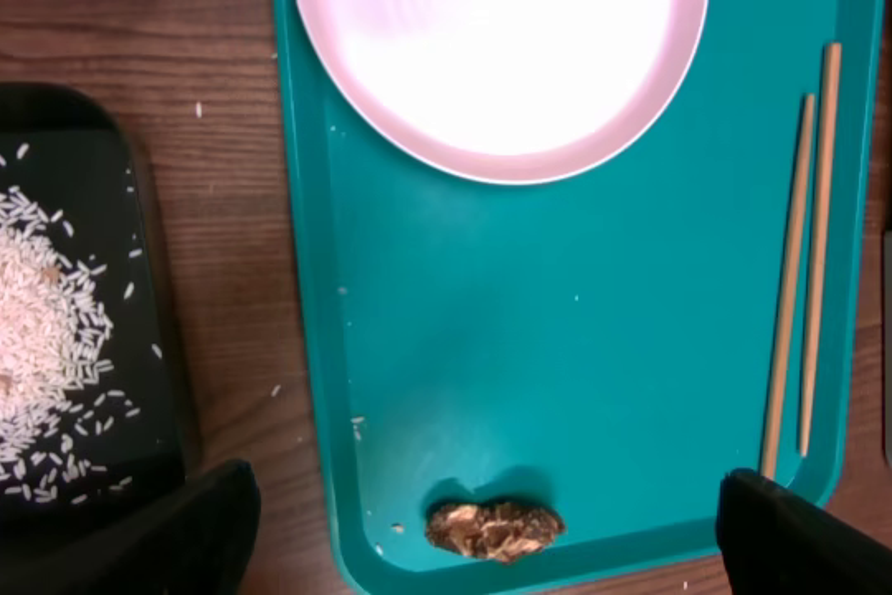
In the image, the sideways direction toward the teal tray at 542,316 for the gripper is right.
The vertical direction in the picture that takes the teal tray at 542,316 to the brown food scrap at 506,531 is down.
